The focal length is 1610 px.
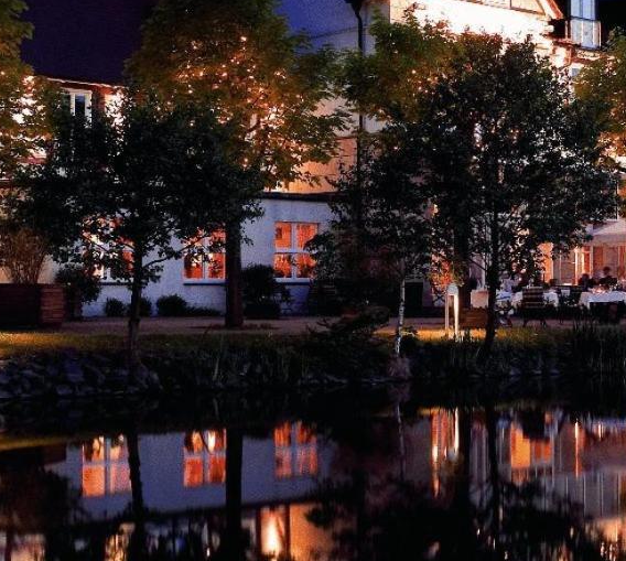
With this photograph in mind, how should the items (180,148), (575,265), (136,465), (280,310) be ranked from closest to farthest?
(136,465)
(180,148)
(280,310)
(575,265)

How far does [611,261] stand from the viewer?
1925 inches

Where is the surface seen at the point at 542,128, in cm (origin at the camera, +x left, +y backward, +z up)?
(-416, -2889, 276)

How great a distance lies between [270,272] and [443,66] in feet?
30.5

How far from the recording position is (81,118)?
26952 mm

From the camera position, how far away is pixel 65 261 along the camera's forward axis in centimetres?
2700

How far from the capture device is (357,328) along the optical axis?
29.8m

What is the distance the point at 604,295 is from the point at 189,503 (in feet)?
77.3

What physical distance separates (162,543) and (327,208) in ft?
98.1

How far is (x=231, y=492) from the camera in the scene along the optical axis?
53.5 ft

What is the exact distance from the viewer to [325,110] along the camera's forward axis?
149ft

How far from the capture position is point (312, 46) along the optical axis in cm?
4631

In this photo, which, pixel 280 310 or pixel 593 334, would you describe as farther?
pixel 280 310

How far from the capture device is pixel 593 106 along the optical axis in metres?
31.6

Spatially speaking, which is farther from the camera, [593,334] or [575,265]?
[575,265]

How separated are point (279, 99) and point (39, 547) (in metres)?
21.5

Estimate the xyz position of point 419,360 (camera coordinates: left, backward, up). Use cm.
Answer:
(-204, -3082, -154)

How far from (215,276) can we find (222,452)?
847 inches

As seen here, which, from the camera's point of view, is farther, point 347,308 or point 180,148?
point 347,308

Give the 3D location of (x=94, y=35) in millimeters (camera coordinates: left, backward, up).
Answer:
(5725, -42735, 6434)

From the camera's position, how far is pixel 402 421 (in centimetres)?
2307

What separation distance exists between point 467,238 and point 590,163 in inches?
108

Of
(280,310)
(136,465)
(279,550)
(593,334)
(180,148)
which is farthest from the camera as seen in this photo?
(280,310)
